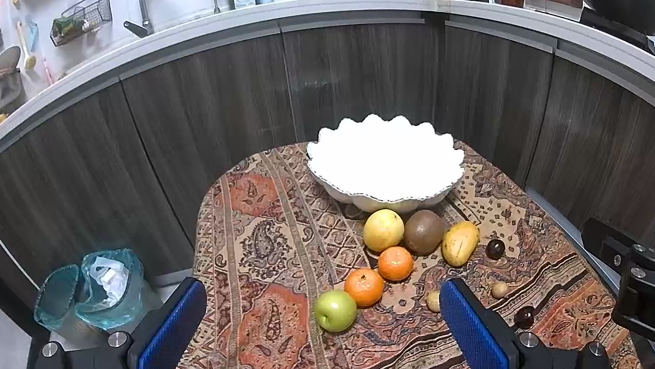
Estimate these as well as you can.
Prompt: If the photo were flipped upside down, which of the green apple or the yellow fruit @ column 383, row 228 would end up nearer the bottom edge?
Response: the yellow fruit

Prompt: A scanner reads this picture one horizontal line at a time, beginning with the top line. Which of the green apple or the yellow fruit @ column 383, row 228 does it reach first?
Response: the yellow fruit

